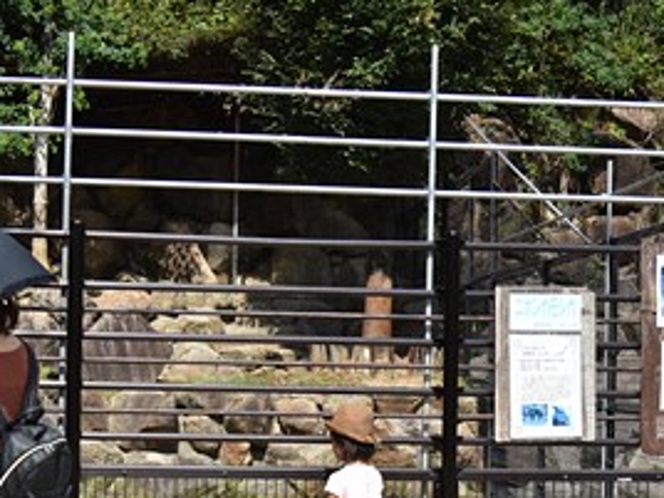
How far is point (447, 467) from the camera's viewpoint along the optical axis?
874 cm

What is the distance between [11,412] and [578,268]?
10002 millimetres

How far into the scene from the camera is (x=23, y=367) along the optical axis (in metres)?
5.98

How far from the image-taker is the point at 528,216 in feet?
64.0

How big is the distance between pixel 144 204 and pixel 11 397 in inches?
806

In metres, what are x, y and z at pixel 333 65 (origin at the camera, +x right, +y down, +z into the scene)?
(0.01, -2.42, 21.66)

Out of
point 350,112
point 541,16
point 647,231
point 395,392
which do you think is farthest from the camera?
point 541,16

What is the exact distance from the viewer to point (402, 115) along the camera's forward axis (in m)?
21.9

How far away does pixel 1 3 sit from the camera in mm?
24268

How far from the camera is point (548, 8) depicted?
86.0ft

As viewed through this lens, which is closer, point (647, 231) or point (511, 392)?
point (511, 392)

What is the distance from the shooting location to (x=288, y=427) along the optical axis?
17.3m

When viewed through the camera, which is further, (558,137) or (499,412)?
(558,137)

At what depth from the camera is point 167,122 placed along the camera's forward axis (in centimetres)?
2671

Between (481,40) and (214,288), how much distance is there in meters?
14.0

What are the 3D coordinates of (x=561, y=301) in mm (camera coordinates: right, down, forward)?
(1275, 291, 9064)

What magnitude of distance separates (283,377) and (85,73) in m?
9.70

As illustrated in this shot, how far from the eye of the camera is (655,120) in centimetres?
2477

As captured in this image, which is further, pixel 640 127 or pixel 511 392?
pixel 640 127

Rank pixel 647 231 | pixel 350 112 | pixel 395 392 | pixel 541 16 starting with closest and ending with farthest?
pixel 395 392 < pixel 647 231 < pixel 350 112 < pixel 541 16

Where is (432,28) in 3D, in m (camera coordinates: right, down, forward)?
(1.30, -2.86, 21.32)

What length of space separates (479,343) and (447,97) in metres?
3.73

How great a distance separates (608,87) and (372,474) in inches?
734
